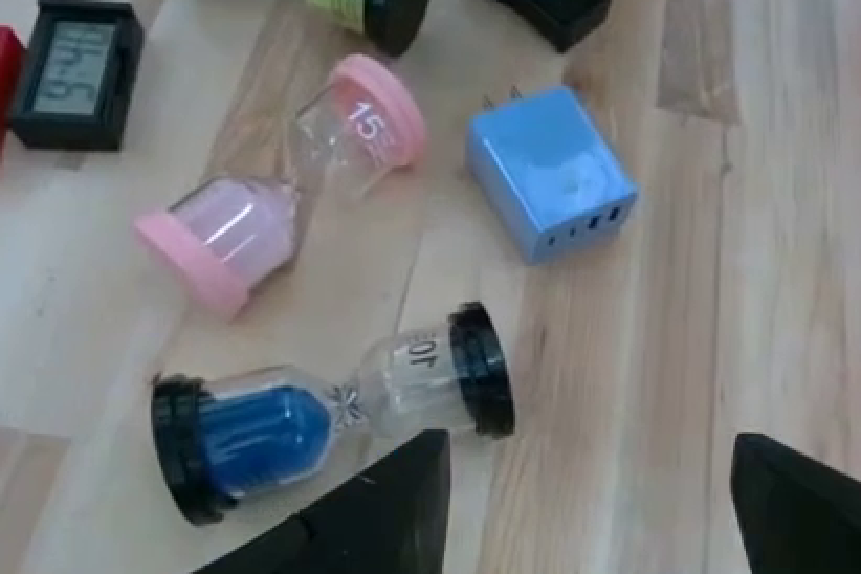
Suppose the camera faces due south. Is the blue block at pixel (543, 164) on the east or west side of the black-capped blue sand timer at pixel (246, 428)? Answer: west
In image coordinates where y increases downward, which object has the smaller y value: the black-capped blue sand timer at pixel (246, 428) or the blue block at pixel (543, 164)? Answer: the blue block
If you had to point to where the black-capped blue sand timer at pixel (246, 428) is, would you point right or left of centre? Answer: left
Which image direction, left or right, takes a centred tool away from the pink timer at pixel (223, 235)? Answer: right
